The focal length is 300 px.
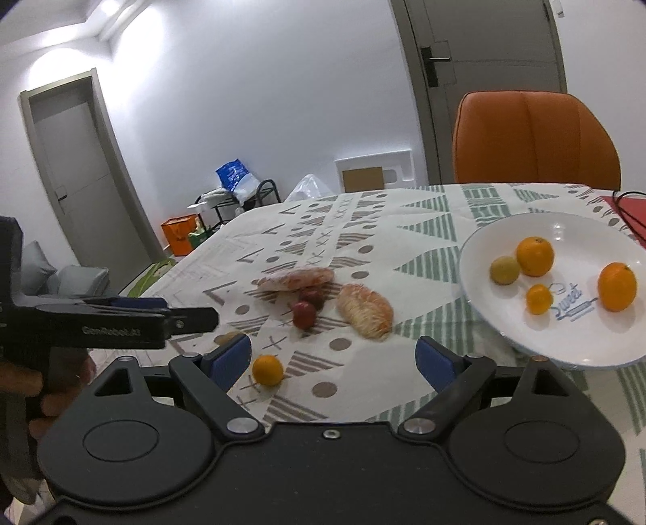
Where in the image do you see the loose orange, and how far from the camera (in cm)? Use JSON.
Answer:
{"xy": [268, 370], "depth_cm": 21.6}

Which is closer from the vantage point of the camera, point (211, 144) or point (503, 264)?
point (503, 264)

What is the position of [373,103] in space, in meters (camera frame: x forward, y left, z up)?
(1.487, -0.232, 0.907)

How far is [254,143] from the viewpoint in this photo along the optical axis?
6.081ft

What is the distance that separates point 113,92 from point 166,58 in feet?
2.49

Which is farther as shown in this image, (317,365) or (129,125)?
(129,125)

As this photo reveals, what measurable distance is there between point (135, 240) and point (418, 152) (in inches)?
98.88

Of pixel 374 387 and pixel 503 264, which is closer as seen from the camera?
pixel 374 387

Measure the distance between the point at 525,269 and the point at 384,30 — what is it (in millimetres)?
1598

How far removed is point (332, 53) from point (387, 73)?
331 millimetres

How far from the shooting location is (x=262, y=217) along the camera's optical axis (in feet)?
1.88

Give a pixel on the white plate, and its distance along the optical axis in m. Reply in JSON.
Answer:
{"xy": [480, 250], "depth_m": 0.253}

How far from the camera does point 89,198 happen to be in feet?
6.22

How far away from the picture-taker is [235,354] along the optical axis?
114mm

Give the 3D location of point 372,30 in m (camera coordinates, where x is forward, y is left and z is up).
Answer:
(1.239, -0.218, 1.264)

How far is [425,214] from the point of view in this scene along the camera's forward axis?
399 mm

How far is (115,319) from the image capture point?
5.21 inches

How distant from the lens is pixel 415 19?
112.7 centimetres

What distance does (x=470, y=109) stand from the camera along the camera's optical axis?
59.0 cm

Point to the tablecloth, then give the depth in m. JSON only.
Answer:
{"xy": [403, 242], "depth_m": 0.343}
